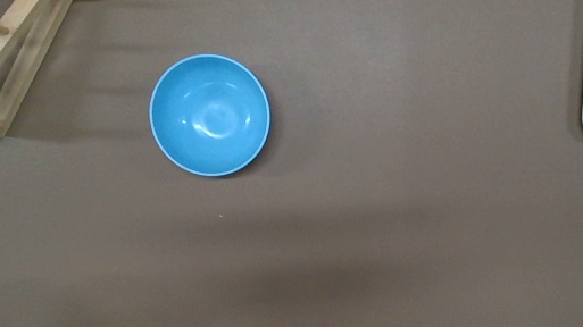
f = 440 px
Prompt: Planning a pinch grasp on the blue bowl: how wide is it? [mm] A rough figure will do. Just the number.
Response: 136

